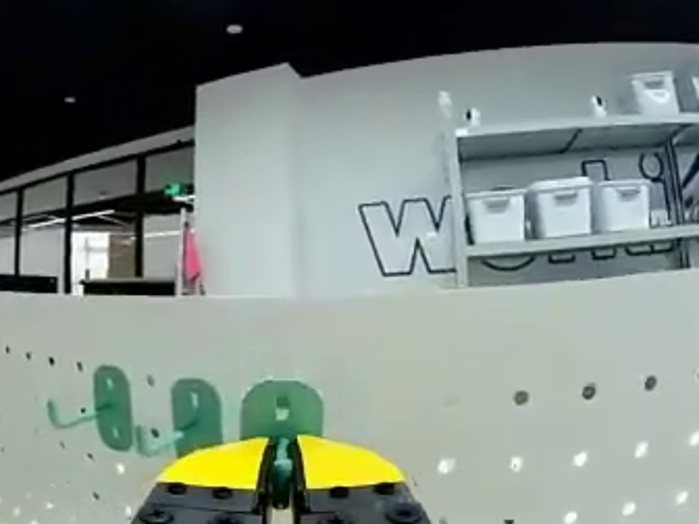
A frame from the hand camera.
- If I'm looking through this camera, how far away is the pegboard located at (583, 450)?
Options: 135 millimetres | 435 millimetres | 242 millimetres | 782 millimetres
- 135 millimetres
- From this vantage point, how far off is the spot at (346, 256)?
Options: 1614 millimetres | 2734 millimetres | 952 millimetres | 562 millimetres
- 2734 millimetres
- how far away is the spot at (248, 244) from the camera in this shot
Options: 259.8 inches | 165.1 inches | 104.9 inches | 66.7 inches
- 104.9 inches
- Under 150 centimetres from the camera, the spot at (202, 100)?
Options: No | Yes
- No
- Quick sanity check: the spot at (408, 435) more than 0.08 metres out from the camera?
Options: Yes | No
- Yes
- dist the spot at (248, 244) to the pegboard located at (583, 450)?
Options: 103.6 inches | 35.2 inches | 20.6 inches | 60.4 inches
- 103.6 inches
